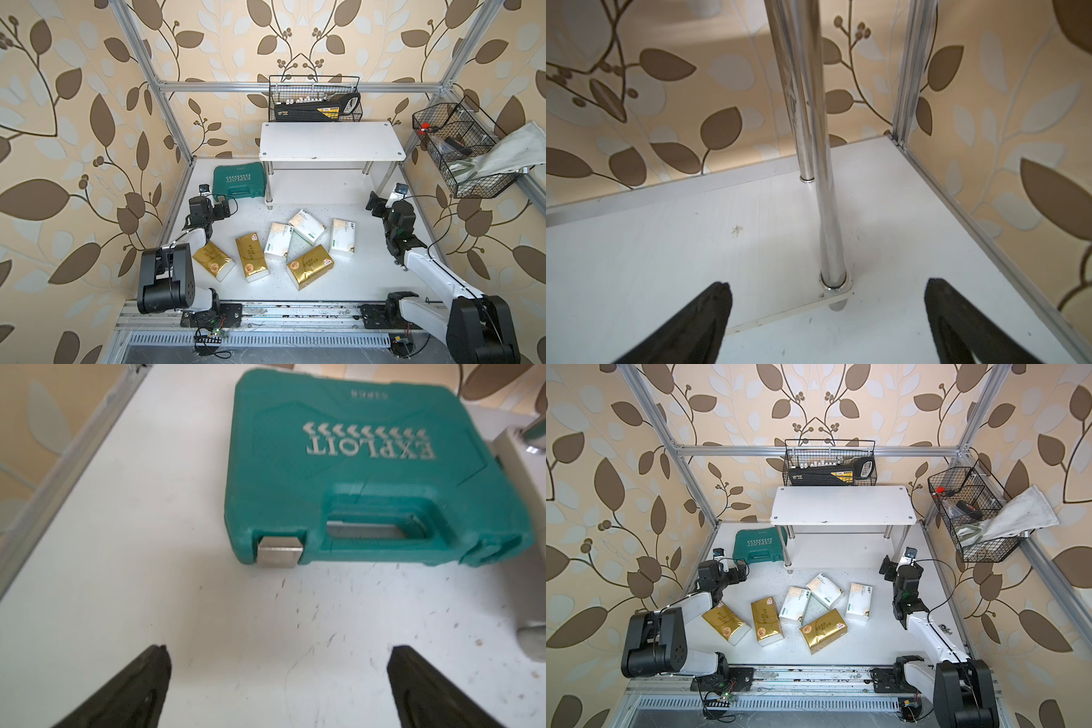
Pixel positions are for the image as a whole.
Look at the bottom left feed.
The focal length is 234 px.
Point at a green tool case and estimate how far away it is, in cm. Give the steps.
Position in the image: (362, 480)
Edge pixels: (228, 466), (501, 469)
Size in the image = sqrt((501 - 228)^2 + (469 - 466)^2) = 273 px
True size: about 23.6 cm
Depth = focal length * true size / size in the image = 234 * 23.6 / 273 = 20.2 cm
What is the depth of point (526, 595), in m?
0.216
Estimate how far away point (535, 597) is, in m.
0.216
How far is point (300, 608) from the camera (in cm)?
18.9
